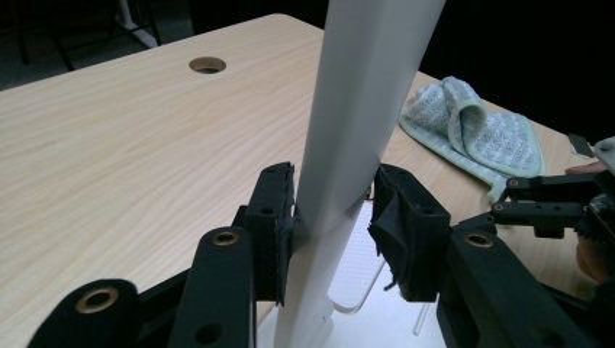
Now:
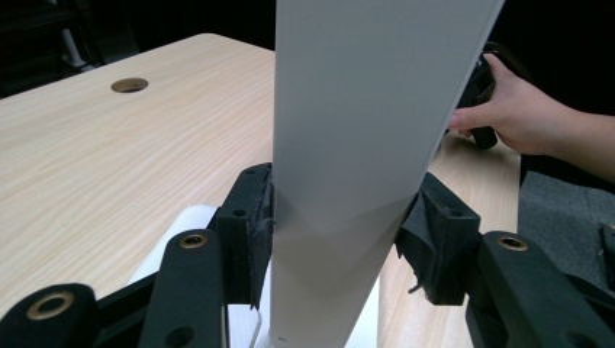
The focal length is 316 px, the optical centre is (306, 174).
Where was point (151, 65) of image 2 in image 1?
[227, 45]
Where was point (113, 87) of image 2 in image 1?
[191, 65]
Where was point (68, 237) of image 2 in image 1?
[161, 234]
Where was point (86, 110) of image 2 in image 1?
[166, 89]
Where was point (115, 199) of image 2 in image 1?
[204, 195]
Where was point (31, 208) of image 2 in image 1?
[121, 195]
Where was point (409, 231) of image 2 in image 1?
on the gripper
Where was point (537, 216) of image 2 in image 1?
hidden
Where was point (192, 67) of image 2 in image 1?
[269, 51]
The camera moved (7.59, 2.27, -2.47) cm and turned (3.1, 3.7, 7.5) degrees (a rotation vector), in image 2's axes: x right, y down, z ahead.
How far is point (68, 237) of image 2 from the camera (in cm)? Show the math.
Match in image 1: (161, 234)
Lens distortion: small
Corrected for the turn = (161, 234) rotated by (-3.1, -3.7, -7.5) degrees = (144, 275)
Parallax in x = 144 - 68 = 76 px
Pixels from centre = 144 - 306 = -162 px
Depth = (focal length * move right - pixels from centre * move ahead) / parallax = (316 * 7.59 - (-162) * (-2.47)) / 76 = (2398.44 - 400.14) / 76 = 1998.3 / 76 = 26.3 cm
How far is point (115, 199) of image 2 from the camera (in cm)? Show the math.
Match in image 1: (204, 195)
Lens distortion: small
Corrected for the turn = (204, 195) rotated by (-3.1, -3.7, -7.5) degrees = (185, 228)
Parallax in x = 185 - 115 = 70 px
Pixels from centre = 185 - 306 = -121 px
Depth = (focal length * move right - pixels from centre * move ahead) / parallax = (316 * 7.59 - (-121) * (-2.47)) / 70 = (2398.44 - 298.87) / 70 = 2099.57 / 70 = 30.0 cm
